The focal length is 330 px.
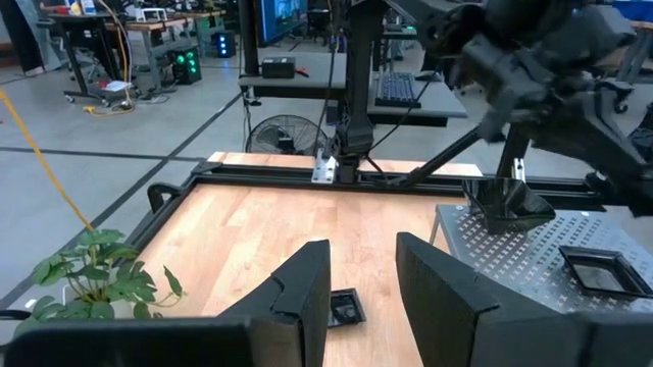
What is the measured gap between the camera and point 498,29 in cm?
33.4

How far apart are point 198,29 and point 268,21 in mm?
5189

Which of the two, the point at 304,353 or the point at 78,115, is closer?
the point at 304,353

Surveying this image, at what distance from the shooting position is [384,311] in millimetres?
495

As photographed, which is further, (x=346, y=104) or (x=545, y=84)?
(x=346, y=104)

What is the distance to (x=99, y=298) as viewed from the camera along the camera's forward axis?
0.393 meters

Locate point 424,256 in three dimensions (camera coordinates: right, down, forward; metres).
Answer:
(0.025, 0.018, 0.085)

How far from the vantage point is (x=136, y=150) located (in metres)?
3.027

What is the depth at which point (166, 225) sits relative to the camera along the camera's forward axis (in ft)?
2.214

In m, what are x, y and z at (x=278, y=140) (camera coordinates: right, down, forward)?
(-0.277, -0.254, 1.787)

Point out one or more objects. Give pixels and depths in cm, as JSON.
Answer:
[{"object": "black mini shaped plate", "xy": [507, 207], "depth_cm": 45.0}, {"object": "panel", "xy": [531, 239], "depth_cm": 40.4}]

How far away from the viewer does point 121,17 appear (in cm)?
425.8

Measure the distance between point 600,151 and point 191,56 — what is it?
18.196 ft

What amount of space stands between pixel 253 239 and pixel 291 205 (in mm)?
133

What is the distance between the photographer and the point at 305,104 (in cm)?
207.3

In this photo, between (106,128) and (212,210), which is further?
(106,128)

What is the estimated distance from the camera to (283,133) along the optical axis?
1.829 m

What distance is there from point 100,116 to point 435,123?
4.053 metres
